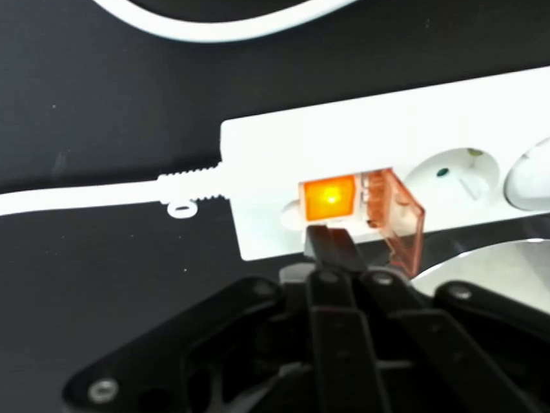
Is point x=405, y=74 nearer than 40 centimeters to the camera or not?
yep
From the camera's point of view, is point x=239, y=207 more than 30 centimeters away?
nope
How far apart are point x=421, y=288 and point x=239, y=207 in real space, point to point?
13.0 centimeters
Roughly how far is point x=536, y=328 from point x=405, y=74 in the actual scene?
12.2 centimeters
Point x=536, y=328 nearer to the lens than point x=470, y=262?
yep
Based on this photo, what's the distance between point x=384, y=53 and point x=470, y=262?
12.6 centimeters
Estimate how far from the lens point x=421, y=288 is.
26.5 centimeters
